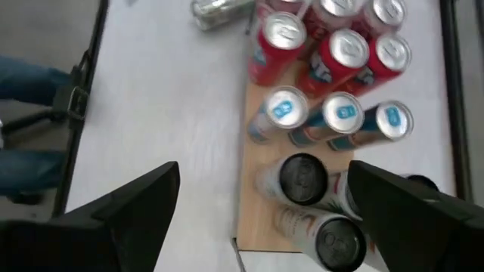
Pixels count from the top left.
> Relative position in the image: is the blue Red Bull can at column 387, row 127 right or left of the wooden board at column 259, row 238?
(a) left
(b) right
b
> From the blue Red Bull can at column 387, row 127, in which camera directions and by how much does the white can at column 321, row 231 lie? Left/right, up/down, forward/back please.
(a) right 9 cm, up 11 cm, back 4 cm
(b) right 9 cm, down 11 cm, back 4 cm
(c) left 9 cm, down 11 cm, back 4 cm
(d) left 9 cm, up 11 cm, back 4 cm
c
> Moving the white can at column 321, row 231 so it sits at the wooden board at column 259, row 238: farther from the camera, or closer to the camera?
(a) farther
(b) closer
a
> Which way does the blue Red Bull can at column 387, row 127 have to go in the picture to reach the wooden board at column 259, row 238? Up or down?
(a) down
(b) up
a
